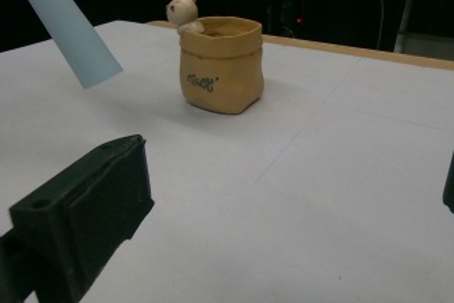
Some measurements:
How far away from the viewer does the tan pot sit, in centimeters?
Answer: 26.6cm
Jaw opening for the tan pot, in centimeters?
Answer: 7.7cm
